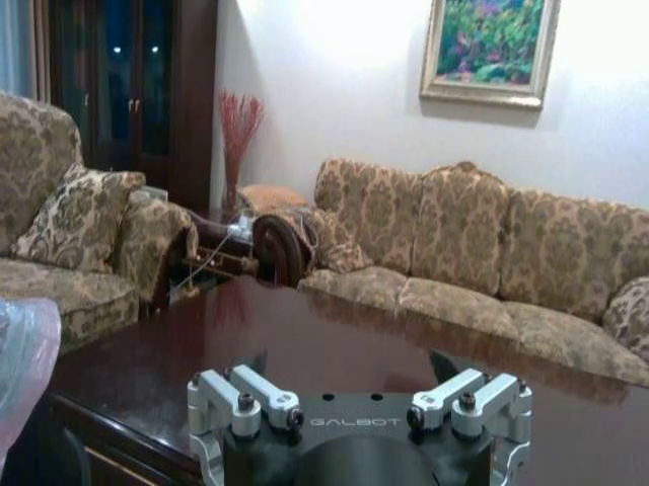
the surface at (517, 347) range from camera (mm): 1463
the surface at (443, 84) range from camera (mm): 2373
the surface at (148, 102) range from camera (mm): 2734
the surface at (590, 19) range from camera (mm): 2063
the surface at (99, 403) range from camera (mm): 643
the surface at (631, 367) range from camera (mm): 1370
